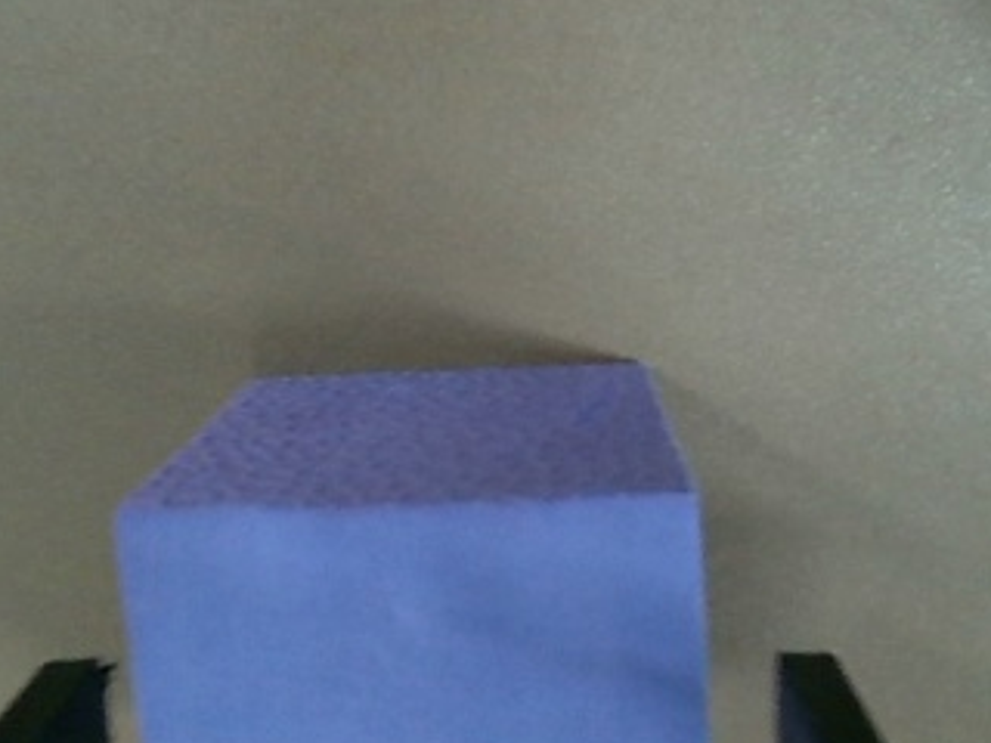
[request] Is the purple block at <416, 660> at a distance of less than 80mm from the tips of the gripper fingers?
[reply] Yes
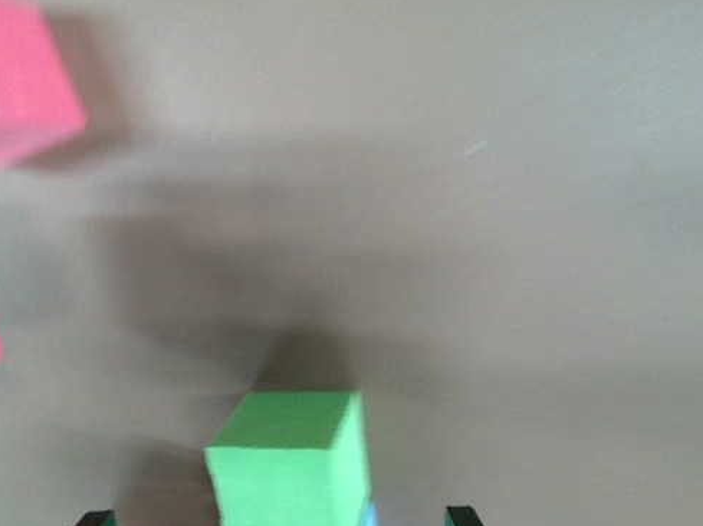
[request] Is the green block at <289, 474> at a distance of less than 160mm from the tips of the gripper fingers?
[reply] Yes
